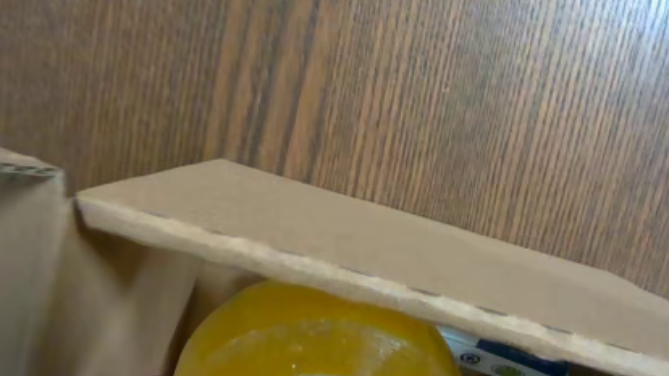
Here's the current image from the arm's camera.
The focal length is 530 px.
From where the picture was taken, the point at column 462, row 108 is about 172 millimetres away.
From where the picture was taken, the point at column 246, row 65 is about 171 millimetres away.
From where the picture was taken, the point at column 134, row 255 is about 107 millimetres away.
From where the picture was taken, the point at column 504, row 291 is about 93 millimetres away.
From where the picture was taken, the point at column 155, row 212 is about 77 millimetres away.
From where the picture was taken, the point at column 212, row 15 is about 169 millimetres away.
